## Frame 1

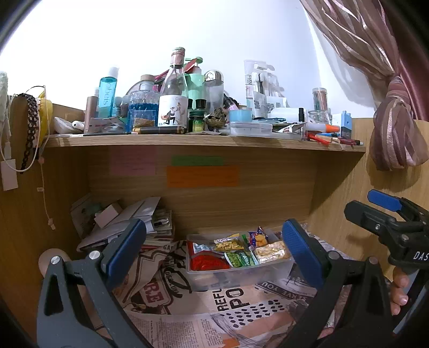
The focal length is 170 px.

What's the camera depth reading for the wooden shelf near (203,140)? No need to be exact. Roughly 234 millimeters.
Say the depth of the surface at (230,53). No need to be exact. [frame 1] Roughly 423 millimeters.
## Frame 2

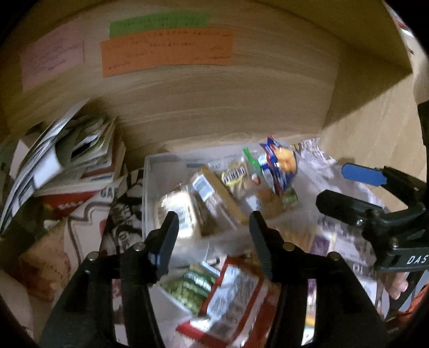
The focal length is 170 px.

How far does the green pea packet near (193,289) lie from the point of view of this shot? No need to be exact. Roughly 148 millimeters.
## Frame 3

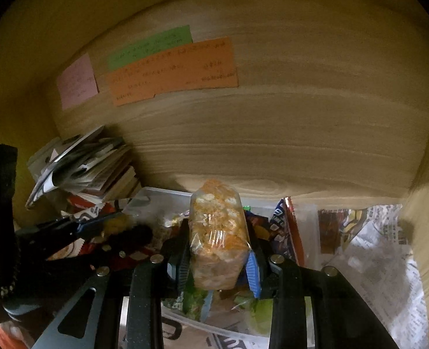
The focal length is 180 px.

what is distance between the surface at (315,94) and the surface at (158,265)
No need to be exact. Roughly 222 millimeters.
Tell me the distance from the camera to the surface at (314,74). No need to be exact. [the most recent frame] Roughly 159 millimeters.
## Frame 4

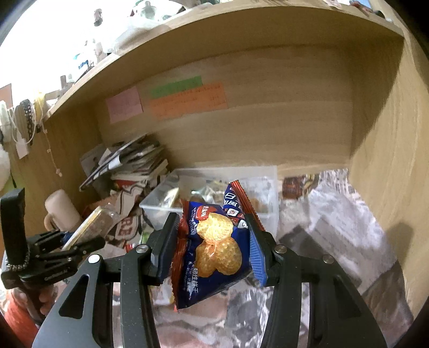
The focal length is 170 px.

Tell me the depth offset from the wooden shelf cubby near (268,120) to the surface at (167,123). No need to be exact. Roughly 73 millimeters.
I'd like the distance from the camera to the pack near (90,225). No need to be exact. Roughly 177 millimeters.
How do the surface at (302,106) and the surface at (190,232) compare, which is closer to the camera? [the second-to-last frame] The surface at (190,232).
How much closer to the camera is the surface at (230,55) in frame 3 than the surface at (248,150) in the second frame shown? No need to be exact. 108 millimeters.
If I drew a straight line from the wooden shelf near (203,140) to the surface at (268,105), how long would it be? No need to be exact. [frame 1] Roughly 287 millimeters.
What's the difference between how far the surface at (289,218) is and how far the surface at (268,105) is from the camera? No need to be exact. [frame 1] Roughly 140 millimeters.
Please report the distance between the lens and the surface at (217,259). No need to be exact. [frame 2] Roughly 198 millimeters.
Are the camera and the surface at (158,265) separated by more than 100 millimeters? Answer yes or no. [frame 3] No.
